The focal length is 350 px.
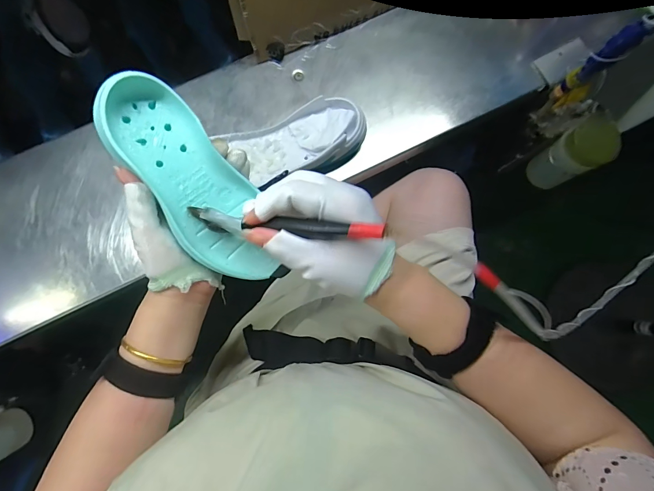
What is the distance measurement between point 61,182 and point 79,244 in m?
0.09

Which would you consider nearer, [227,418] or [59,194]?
[227,418]

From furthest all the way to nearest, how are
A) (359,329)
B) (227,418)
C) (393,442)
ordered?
1. (359,329)
2. (227,418)
3. (393,442)

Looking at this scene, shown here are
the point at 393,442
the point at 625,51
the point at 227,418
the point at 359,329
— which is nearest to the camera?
the point at 393,442

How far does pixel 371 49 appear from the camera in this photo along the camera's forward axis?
510 millimetres

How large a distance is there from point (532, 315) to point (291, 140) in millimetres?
349

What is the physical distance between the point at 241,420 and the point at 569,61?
24.97 inches

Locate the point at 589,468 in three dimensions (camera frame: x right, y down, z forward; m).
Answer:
(0.159, 0.135, 0.218)

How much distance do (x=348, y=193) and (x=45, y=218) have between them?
0.45 meters

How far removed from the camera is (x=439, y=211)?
1.664ft

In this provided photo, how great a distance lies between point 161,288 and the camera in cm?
28.6

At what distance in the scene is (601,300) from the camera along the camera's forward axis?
1.194 ft

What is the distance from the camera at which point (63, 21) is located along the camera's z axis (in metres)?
0.49

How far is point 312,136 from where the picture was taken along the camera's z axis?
462 millimetres

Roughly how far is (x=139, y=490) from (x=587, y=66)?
63.3cm

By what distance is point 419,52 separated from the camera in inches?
20.49

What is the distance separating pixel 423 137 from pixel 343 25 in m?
0.21

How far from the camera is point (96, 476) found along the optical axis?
0.843 ft

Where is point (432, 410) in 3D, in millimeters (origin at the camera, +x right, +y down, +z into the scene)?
(64, 100, 213)

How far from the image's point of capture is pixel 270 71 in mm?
502

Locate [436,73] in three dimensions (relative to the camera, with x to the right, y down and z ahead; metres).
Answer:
(0.163, -0.258, 0.515)

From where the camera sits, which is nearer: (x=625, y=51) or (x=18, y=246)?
(x=625, y=51)

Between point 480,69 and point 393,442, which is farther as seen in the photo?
point 480,69
